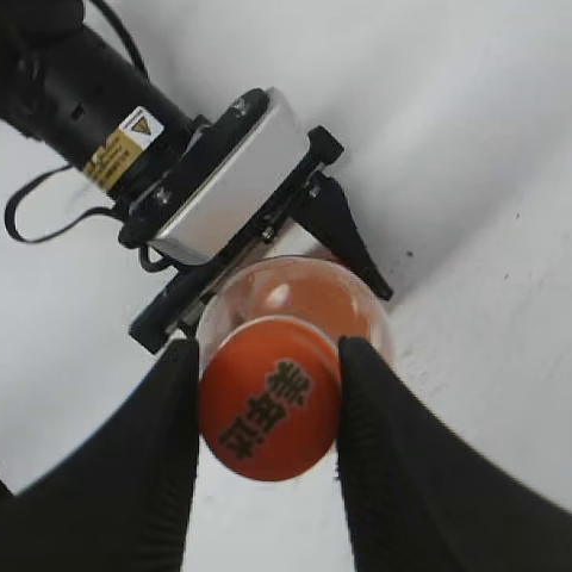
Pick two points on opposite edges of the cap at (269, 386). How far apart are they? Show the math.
True size: about 3.2 cm
Edge pixels: (269, 315), (269, 480)
Size in pixels = 480 - 315 = 165 px
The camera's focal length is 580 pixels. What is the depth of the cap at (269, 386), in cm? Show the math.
Distance from the camera = focal length * true size / size in pixels = 580 * 3.2 / 165 = 11.2 cm
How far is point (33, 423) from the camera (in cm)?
37.8
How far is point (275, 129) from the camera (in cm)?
21.4
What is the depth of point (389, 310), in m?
0.347
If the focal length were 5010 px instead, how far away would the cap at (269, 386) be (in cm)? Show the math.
Distance from the camera = focal length * true size / size in pixels = 5010 * 3.2 / 165 = 97.2 cm
